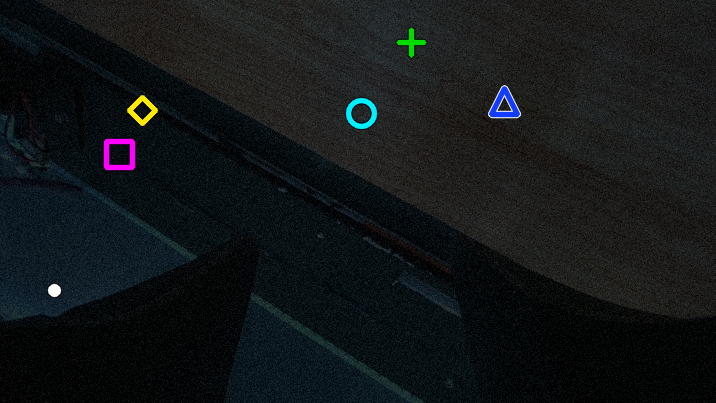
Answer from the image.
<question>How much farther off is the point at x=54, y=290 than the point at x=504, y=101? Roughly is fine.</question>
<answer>13 inches</answer>
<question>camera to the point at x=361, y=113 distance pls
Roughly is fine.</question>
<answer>9 inches</answer>
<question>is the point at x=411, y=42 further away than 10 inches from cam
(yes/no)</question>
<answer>No</answer>
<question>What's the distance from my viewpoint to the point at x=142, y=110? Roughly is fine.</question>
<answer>11 inches</answer>
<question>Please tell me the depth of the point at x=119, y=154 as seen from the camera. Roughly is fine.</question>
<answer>13 inches</answer>
